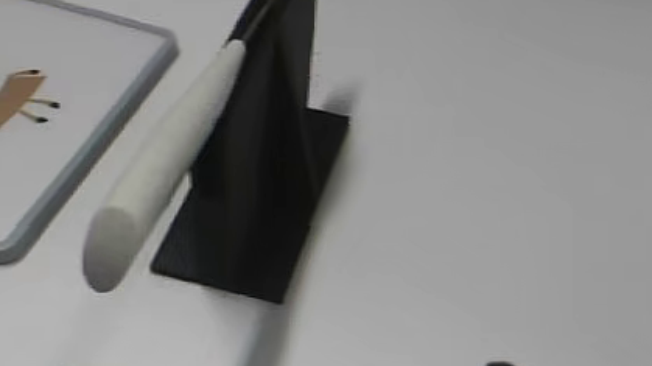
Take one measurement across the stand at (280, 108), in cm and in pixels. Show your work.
Actual span ≈ 17.9 cm
Opposite edges: (216, 288), (315, 11)
Span in the image = √((315 − 216)² + (288 − 11)²) = 294 px
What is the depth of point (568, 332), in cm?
42.3
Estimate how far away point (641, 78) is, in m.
0.56
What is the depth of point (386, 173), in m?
0.49
